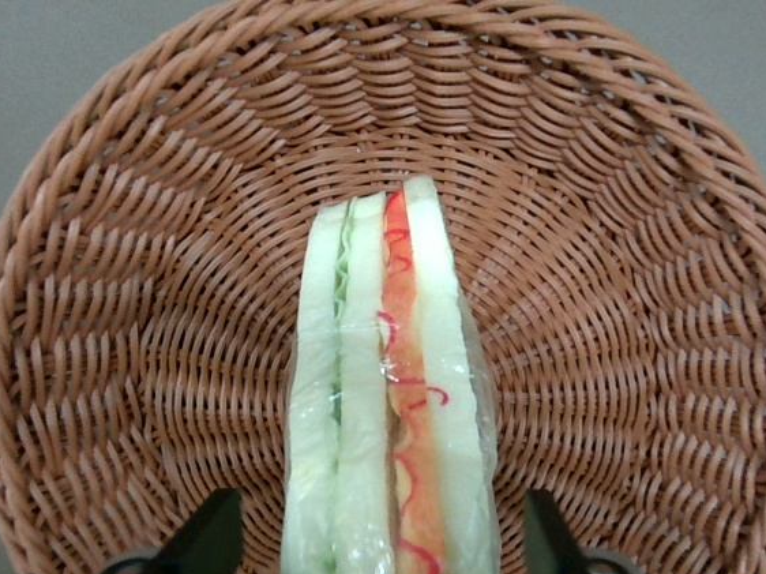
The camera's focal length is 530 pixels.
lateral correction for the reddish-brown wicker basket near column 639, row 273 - Right by 0.098 metres
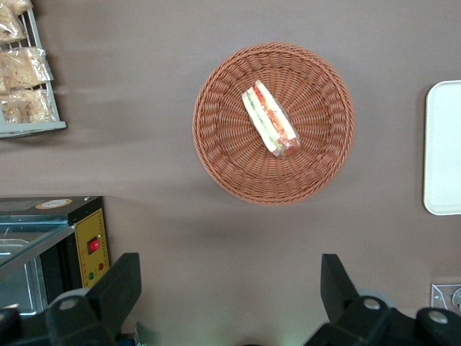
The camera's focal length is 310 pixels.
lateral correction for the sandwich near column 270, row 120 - Right by 0.037 metres
